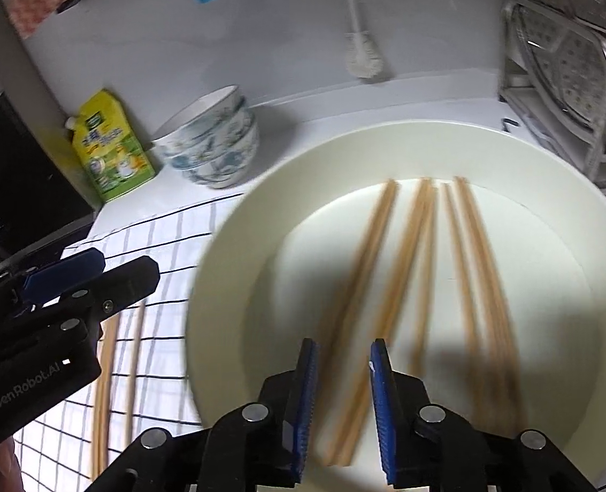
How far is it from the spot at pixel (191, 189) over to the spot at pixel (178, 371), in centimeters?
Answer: 25.4 cm
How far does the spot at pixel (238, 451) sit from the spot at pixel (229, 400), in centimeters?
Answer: 13.1 cm
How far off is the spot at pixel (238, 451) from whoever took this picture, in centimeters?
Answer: 6.1 cm
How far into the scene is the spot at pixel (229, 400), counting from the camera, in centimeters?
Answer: 18.0 cm
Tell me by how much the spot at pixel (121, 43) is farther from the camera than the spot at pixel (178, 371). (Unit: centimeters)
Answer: 8.9 cm
